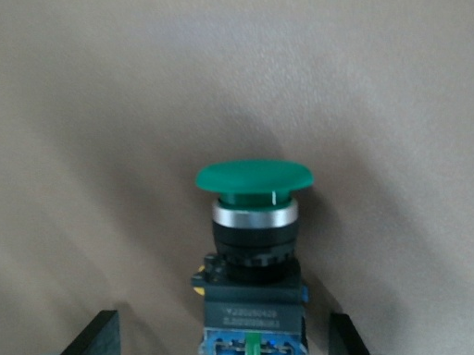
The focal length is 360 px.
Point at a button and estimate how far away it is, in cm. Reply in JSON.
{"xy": [254, 177], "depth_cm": 11.0}
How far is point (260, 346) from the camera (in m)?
0.120
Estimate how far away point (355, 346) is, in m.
0.121
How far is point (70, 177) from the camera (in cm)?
14.5
